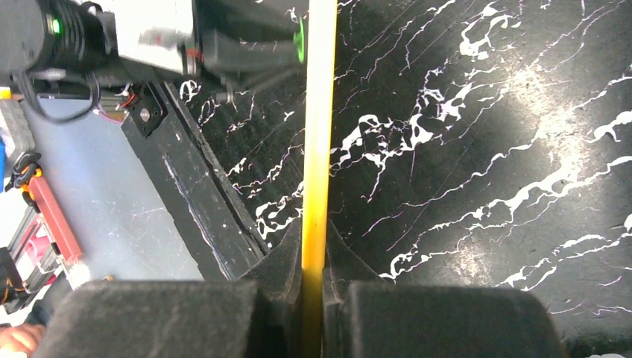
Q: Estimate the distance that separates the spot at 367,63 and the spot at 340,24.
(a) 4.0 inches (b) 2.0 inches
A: b
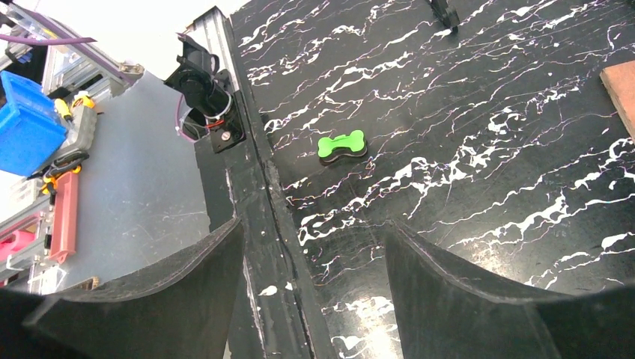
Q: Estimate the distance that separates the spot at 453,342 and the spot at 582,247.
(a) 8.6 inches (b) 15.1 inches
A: b
